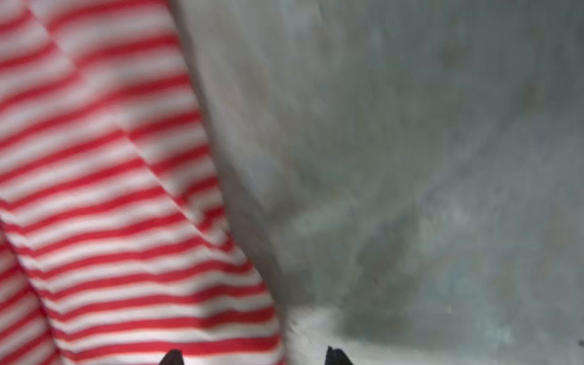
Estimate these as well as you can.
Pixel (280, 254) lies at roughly 100 millimeters from the camera.
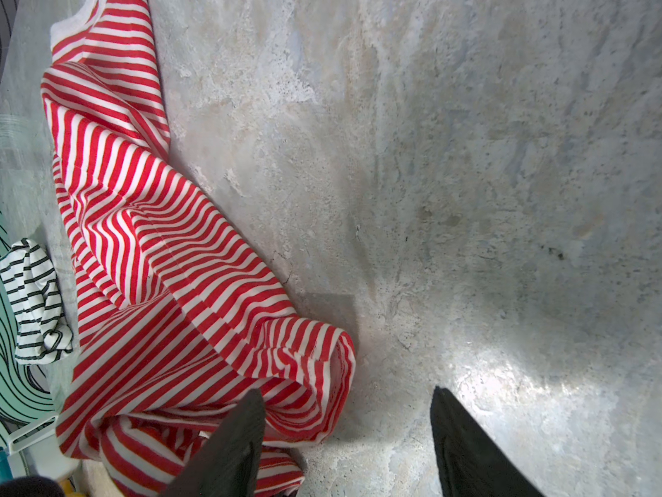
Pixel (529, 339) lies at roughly 114 millimeters from the camera.
